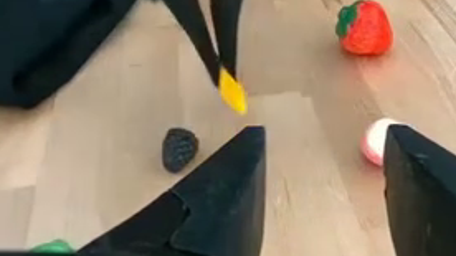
Quick check: width of the strawberry seen at 364,27? Measure in cm. Leave out the unit.
4.1
The dark berry seen at 180,141 — depth? Measure in cm. Leave out the unit.
33.9
